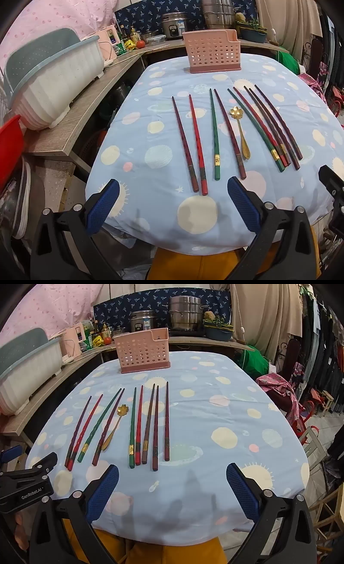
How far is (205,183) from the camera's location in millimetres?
168

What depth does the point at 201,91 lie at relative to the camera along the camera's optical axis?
0.318 meters

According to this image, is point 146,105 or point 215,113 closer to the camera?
point 215,113

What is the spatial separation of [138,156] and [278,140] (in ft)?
0.828

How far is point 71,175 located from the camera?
25.8cm

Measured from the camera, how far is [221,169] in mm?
180

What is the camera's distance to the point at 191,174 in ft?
0.601

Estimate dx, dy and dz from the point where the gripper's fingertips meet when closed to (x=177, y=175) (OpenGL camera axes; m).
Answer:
(0.007, -0.018, -0.060)

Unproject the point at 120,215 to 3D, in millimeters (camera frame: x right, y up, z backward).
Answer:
(-78, -113, -164)

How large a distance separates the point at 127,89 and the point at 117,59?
212 mm

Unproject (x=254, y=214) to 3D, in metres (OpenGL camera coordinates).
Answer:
(0.052, -0.047, -0.062)

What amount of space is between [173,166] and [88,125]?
63.4 centimetres

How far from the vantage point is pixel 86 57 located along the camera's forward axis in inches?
12.51

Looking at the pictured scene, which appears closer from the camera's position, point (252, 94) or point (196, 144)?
point (196, 144)

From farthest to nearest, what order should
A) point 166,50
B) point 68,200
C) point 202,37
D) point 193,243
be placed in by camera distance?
point 166,50
point 202,37
point 68,200
point 193,243

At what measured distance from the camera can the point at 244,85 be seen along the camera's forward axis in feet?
0.996

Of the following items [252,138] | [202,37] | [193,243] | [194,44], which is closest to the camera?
[193,243]

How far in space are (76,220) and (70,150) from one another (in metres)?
0.215

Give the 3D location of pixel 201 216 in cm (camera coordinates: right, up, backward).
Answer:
(3.7, -9.7, -14.4)

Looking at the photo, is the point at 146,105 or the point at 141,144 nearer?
the point at 141,144

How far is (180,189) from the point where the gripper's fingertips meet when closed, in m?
0.057

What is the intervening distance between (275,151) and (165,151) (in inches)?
7.34

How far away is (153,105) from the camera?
0.322 metres

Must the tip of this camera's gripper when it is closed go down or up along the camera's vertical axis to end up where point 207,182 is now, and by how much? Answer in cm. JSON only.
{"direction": "down", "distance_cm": 2.5}

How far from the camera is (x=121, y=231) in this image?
0.165 meters

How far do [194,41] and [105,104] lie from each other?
56.2 cm

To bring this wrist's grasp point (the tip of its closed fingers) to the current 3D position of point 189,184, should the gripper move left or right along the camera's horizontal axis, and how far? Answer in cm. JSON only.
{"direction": "right", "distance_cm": 2.4}
